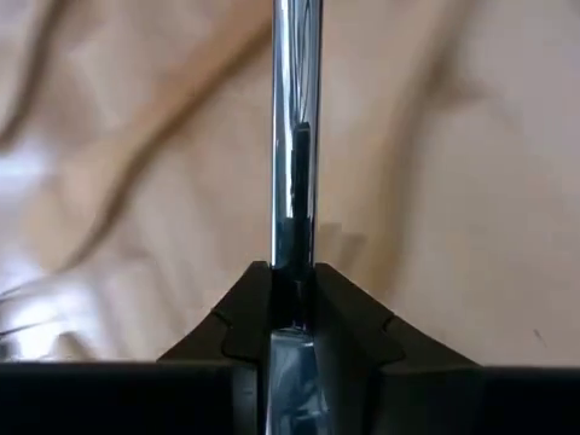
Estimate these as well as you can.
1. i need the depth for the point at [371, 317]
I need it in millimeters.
Roughly 75 millimeters.
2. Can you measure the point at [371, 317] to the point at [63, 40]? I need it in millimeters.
Roughly 284 millimeters.
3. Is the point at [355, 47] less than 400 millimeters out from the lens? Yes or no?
Yes.
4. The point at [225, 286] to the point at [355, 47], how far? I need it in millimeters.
Roughly 137 millimeters.
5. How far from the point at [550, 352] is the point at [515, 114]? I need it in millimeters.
Roughly 95 millimeters.
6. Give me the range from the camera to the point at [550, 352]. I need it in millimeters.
Roughly 161 millimeters.
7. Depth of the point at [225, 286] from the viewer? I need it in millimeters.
Roughly 210 millimeters.
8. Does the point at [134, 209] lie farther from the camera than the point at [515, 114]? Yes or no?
Yes.
